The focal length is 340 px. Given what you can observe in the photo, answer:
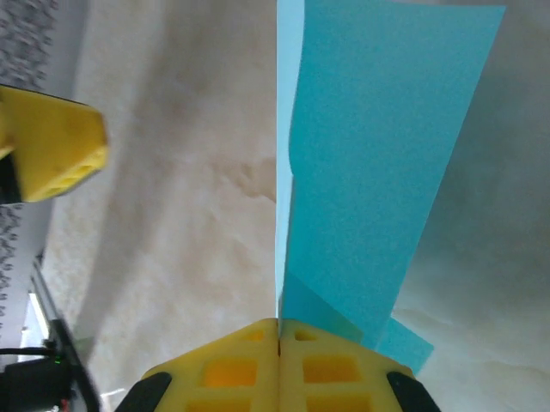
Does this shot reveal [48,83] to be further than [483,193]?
Yes

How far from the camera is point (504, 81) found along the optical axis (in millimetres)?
122

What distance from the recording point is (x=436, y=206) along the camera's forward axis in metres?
0.135

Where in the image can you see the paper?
(369,172)

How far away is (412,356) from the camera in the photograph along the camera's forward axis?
0.432ft

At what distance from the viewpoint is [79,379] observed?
15.38 inches

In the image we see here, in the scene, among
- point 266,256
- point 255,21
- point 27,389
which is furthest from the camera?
point 27,389

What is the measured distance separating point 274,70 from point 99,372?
36.2 centimetres

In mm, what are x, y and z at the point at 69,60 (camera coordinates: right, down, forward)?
(-369, -268, 600)

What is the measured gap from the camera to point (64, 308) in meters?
0.478

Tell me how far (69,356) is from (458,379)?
0.462m

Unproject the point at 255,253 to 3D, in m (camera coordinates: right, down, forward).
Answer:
(-0.012, 0.027, 0.207)

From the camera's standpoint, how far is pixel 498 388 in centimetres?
11.4

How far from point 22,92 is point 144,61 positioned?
0.745 feet

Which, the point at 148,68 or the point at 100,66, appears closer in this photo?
the point at 148,68

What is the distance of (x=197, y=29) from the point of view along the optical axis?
28.7 centimetres

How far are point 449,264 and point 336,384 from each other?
89mm

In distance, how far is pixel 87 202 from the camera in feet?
1.480
